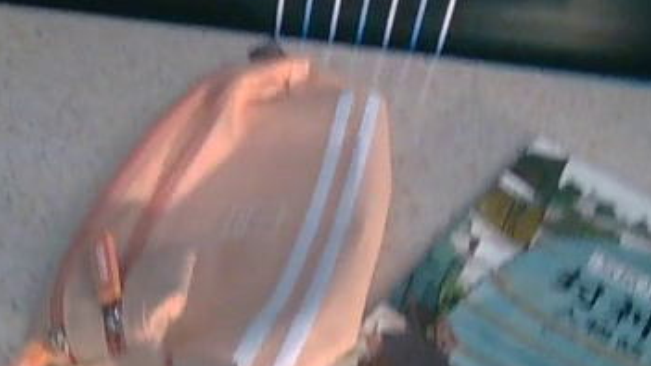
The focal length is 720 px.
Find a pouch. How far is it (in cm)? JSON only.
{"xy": [229, 255], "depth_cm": 29.6}
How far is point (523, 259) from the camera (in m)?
0.331
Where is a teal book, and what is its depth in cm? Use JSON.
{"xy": [581, 357], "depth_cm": 29.1}
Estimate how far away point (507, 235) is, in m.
0.342
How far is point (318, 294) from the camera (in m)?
0.281
